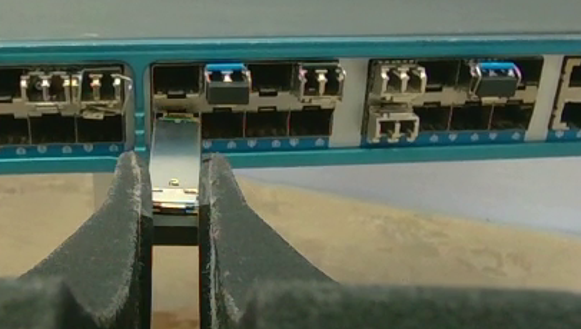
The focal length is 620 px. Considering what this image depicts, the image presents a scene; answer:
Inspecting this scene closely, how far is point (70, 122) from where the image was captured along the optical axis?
0.178 meters

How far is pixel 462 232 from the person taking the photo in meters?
0.617

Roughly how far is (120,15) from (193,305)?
370 millimetres

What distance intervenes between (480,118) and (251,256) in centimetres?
13.9

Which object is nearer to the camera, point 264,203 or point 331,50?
point 331,50

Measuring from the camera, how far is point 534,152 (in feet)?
0.729

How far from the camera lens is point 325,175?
0.706 meters

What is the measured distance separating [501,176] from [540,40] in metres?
0.469

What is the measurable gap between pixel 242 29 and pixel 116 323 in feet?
0.452

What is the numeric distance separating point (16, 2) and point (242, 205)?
0.144 meters

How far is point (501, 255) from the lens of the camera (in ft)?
1.929

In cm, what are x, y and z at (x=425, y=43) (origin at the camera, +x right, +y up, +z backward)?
(3.9, 3.6, -19.1)

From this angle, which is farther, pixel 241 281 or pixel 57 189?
pixel 57 189

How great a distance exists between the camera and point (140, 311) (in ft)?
0.300

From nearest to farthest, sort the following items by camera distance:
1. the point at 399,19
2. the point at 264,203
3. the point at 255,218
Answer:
the point at 255,218 < the point at 399,19 < the point at 264,203

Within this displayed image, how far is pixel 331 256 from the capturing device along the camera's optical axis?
0.594 m

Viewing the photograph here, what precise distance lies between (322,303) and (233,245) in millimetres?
57

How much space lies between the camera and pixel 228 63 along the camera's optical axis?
0.178m

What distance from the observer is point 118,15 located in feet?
0.650

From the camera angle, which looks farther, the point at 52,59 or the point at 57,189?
the point at 57,189

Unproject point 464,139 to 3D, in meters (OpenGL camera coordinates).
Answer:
(0.055, 0.009, -0.215)

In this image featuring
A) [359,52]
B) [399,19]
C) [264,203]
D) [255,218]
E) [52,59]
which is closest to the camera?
[255,218]

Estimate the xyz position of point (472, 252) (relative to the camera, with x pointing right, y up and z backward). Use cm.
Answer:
(15.7, -7.6, -59.2)
